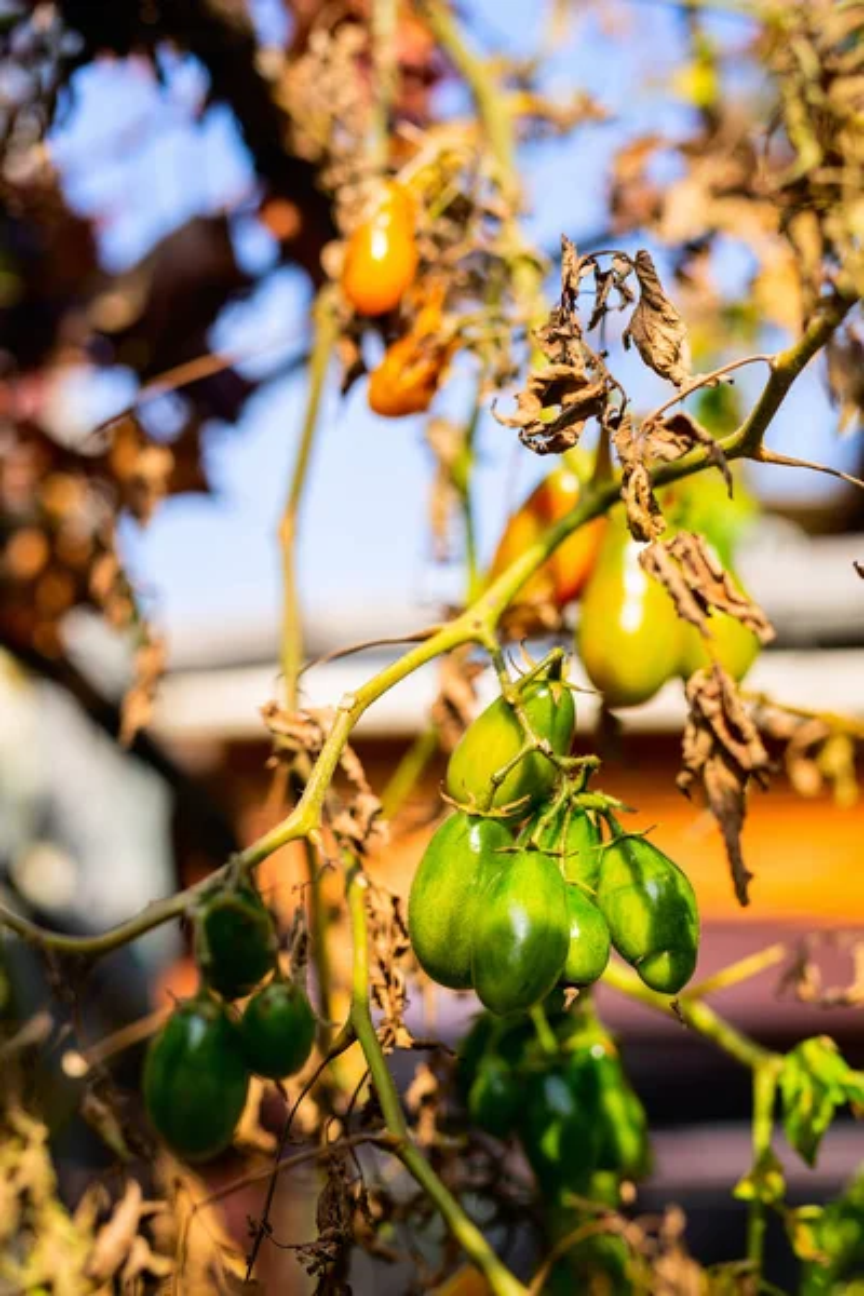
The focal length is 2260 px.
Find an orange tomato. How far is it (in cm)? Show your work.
Position in the image: (564, 556)
Edges: (547, 601), (562, 463)
Apparent span = √((562 − 547)² + (601 − 463)²) = 139 px
Actual span ≈ 4.7 cm
Distance = focal length × actual span / apparent span = 2260 × 4.7 / 139 = 76.4 cm
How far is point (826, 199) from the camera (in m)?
0.675
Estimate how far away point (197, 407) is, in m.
1.078
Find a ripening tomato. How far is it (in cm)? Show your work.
Position in the image: (627, 625)
Edges: (616, 519), (636, 705)
Apparent span = √((636 − 616)² + (705 − 519)²) = 187 px
Actual span ≈ 5.9 cm
Distance = focal length × actual span / apparent span = 2260 × 5.9 / 187 = 71.3 cm
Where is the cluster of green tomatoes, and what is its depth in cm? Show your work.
Position in the image: (543, 867)
Edges: (487, 711), (586, 983)
Apparent span = √((586 − 487)² + (983 − 711)²) = 289 px
Actual span ≈ 7.4 cm
Distance = focal length × actual span / apparent span = 2260 × 7.4 / 289 = 57.9 cm
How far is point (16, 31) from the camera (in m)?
0.943
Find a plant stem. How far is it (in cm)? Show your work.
Position in the image: (297, 493)
Edges: (288, 705), (327, 290)
Apparent span = √((327 − 288)² + (705 − 290)²) = 417 px
Actual span ≈ 15.5 cm
Distance = focal length × actual span / apparent span = 2260 × 15.5 / 417 = 84.0 cm
